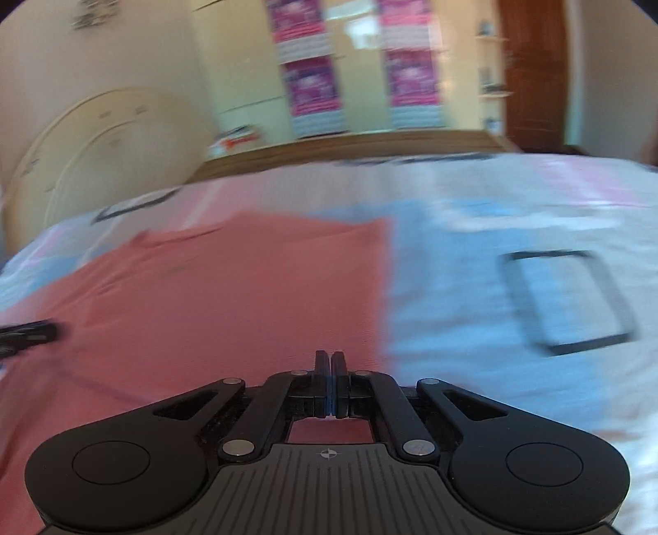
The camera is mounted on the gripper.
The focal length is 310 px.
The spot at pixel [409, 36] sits 5.1 feet from the camera.
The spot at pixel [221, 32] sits 5.2 feet from the camera.
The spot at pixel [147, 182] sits 4.4 feet from the camera.
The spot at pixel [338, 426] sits 0.5 feet from the camera.
